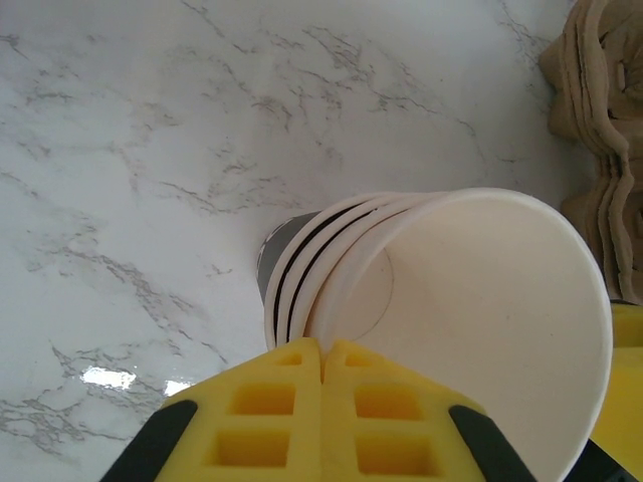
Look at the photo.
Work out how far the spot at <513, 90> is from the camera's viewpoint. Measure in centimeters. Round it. 28 centimeters.
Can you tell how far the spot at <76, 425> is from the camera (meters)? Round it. 0.22 meters.
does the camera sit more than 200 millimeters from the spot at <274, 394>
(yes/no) No.
